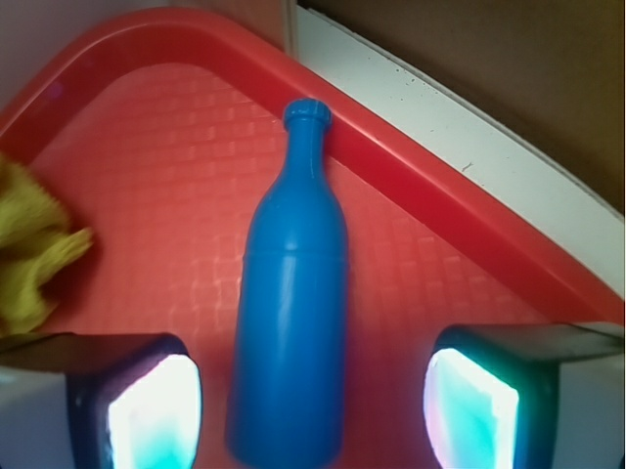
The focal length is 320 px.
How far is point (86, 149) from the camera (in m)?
0.134
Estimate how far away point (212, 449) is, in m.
0.106
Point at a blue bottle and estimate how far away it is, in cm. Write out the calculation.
Pixel: (291, 313)
Edge pixels: (243, 282), (346, 285)
Size in the image = √((346 − 243)² + (285 − 282)²) = 103 px
Physical size ≈ 3.1 cm
Distance = focal length × physical size ÷ size in the image = 320 × 3.1 ÷ 103 = 9.6 cm
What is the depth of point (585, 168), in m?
0.129
